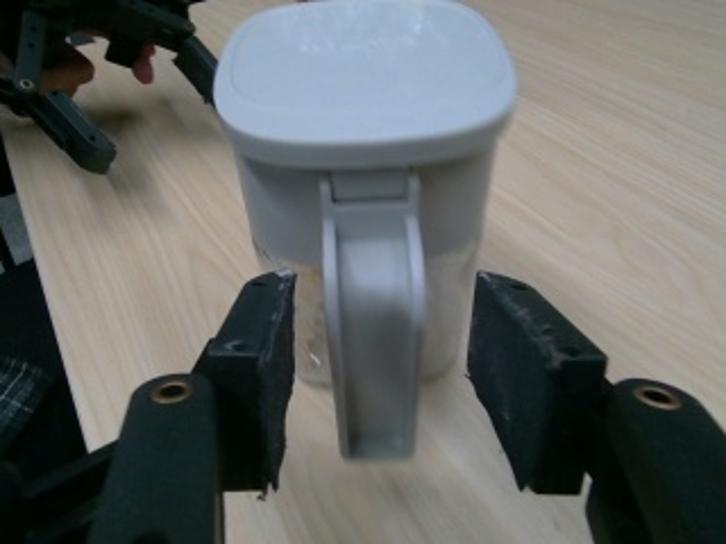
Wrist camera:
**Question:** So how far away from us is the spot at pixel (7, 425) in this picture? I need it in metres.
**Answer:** 0.267 metres

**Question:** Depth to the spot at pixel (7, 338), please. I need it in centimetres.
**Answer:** 29.2 centimetres

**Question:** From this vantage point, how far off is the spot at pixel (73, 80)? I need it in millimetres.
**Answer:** 277 millimetres

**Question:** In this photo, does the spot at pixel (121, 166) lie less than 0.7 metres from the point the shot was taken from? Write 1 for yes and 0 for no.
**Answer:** 1

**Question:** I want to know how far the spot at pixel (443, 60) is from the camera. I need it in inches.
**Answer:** 5.1 inches

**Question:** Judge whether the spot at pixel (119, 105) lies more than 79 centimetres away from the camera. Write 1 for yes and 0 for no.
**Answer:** 0

